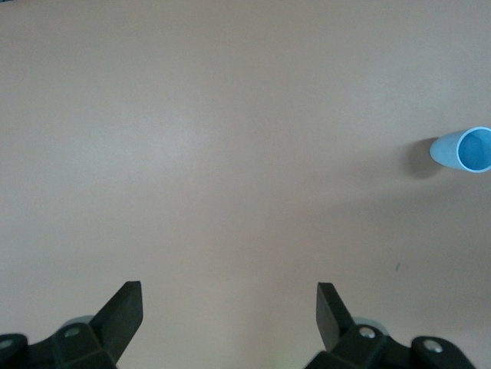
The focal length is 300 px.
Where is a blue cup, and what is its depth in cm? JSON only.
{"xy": [464, 150], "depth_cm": 57.1}
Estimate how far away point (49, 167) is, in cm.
64.1
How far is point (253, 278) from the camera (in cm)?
66.1
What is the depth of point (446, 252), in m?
0.640
